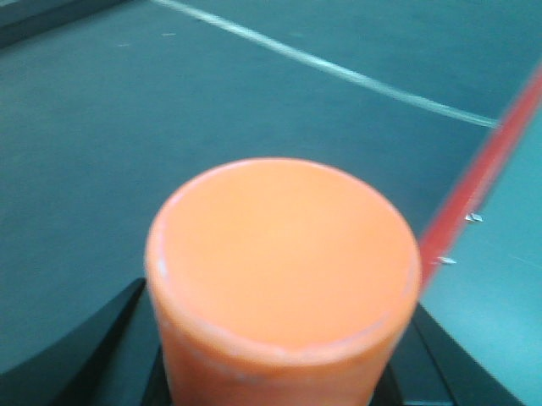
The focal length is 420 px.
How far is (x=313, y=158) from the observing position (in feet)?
2.072

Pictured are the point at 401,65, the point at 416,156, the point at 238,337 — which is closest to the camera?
the point at 238,337

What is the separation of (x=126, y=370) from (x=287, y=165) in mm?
52

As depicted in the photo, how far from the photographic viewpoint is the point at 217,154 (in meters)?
0.639

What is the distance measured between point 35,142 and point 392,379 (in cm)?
69.2

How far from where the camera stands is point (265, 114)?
2.334ft

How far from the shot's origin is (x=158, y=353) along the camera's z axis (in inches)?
3.31

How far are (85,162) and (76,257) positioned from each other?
17.5 centimetres

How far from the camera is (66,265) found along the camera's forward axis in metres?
0.489

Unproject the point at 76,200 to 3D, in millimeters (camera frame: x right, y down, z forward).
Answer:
(-248, 21, 566)

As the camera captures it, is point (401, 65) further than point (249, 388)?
Yes

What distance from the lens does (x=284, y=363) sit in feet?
0.209

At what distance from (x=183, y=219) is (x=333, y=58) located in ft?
2.686

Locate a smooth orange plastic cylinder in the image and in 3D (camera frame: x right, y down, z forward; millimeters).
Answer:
(284, 271), at (4, 16, 76)

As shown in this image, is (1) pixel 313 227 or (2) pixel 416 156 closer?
(1) pixel 313 227

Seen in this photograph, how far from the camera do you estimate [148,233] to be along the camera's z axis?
52.7 cm

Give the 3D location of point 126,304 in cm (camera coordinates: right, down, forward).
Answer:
(-3.0, 2.7, 9.3)

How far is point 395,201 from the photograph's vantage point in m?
0.568
